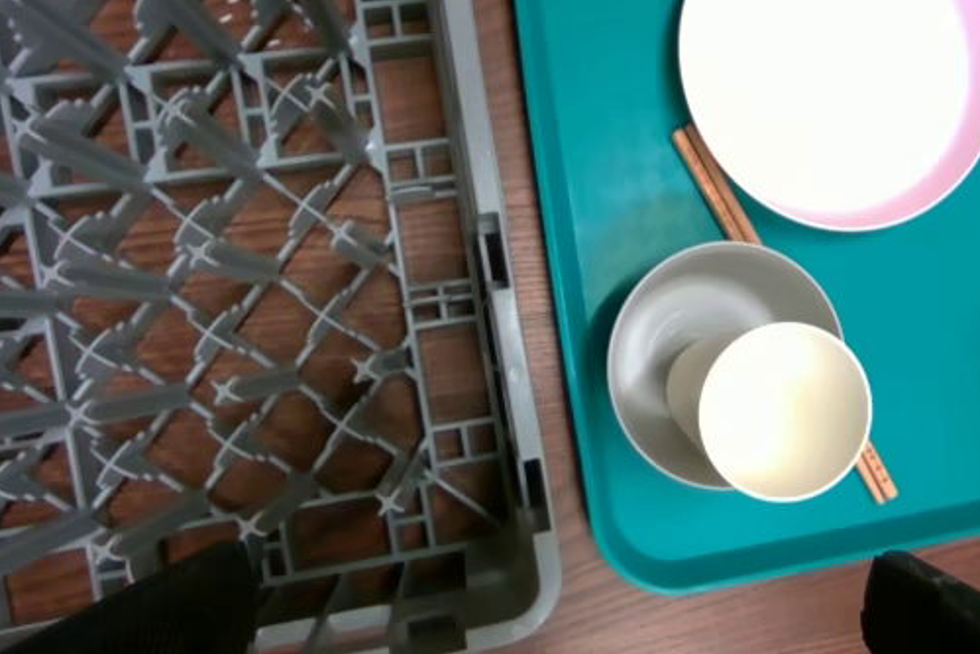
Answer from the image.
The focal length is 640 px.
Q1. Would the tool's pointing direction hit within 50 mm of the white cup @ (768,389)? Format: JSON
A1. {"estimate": false}

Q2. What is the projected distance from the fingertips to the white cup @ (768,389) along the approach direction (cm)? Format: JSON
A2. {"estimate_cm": 16.3}

